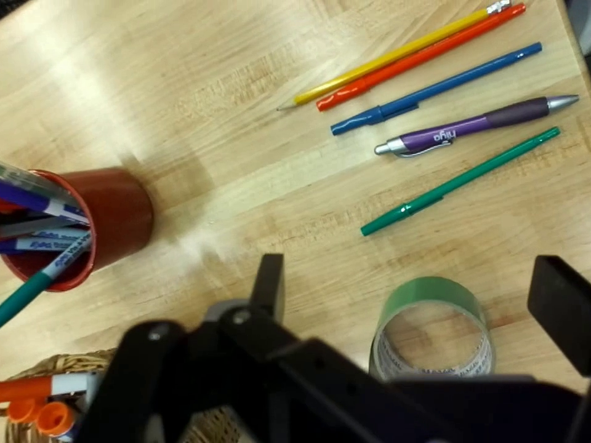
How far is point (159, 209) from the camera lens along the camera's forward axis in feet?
1.320

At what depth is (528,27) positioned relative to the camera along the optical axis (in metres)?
0.292

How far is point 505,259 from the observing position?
326 millimetres

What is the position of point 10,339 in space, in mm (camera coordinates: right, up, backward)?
(-292, -122, -487)

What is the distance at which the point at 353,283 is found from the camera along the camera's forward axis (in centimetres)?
36.4

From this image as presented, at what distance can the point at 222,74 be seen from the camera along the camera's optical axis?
361 mm

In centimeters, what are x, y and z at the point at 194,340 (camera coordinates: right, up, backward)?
(-2.5, -2.9, -11.3)

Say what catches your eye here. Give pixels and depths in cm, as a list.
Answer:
- red mug (122, 213): 36.0 cm
- orange pen (420, 56): 31.0 cm
- yellow pencil (391, 57): 31.4 cm
- wooden table (228, 166): 37.5 cm
- blue pen (436, 90): 31.0 cm
- purple pen (476, 125): 30.3 cm

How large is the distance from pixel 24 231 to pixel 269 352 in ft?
1.049

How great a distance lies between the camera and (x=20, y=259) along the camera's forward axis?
361 millimetres

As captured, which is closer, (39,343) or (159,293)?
(159,293)

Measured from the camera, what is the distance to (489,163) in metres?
0.309

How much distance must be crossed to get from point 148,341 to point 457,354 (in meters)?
0.306

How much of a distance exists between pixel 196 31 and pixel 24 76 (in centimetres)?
17.1

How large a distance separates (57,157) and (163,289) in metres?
0.152

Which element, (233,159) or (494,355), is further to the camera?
(233,159)

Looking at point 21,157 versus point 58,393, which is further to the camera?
point 21,157

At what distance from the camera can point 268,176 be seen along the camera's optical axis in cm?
36.6
